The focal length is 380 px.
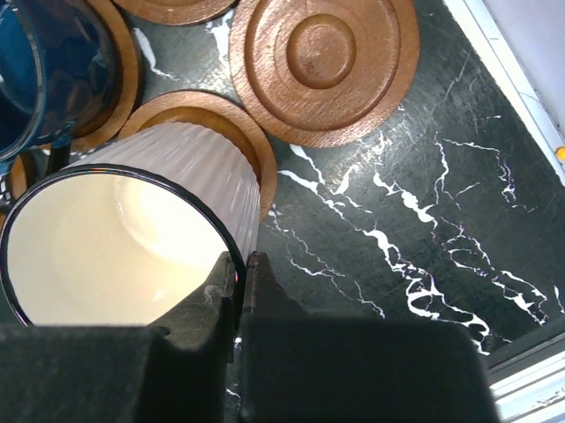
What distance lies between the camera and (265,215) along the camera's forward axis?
26.3 cm

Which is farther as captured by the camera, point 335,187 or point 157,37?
point 335,187

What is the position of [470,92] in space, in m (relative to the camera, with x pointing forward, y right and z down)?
(0.238, 0.114, -0.073)

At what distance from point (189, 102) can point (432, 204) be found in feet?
0.57

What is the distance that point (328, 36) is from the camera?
22.2 centimetres

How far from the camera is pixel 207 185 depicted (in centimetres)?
13.3

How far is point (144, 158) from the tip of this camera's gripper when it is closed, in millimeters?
53

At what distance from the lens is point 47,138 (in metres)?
0.18

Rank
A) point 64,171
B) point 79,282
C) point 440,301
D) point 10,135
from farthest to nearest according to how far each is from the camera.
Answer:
1. point 440,301
2. point 10,135
3. point 79,282
4. point 64,171

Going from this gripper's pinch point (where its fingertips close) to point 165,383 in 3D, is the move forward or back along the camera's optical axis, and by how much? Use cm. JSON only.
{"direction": "back", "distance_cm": 10.8}

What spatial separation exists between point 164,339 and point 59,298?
0.442ft

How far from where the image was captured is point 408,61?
222mm

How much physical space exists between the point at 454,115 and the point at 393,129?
3.8cm

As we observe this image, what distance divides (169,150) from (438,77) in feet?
0.57

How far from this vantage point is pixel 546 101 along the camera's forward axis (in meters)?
0.28

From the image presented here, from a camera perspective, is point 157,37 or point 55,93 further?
point 157,37

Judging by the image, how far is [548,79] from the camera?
27.6 cm

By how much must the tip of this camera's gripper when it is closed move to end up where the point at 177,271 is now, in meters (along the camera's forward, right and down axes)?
(0.038, -0.037, 0.011)

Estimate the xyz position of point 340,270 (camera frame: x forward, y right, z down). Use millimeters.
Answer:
(285, 42, 44)

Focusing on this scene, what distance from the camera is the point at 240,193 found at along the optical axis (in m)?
0.16

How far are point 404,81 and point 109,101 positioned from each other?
0.18m

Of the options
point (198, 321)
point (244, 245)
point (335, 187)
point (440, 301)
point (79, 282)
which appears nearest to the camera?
point (198, 321)

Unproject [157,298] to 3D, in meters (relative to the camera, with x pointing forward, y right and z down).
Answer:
(0.174, -0.058, 0.040)

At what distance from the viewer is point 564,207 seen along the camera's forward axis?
26.4 centimetres

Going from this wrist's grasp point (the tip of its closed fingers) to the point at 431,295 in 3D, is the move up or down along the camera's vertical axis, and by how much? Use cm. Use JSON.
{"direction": "down", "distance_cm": 4.4}

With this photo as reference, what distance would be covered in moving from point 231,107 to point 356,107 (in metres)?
0.08

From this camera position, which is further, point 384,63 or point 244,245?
point 384,63
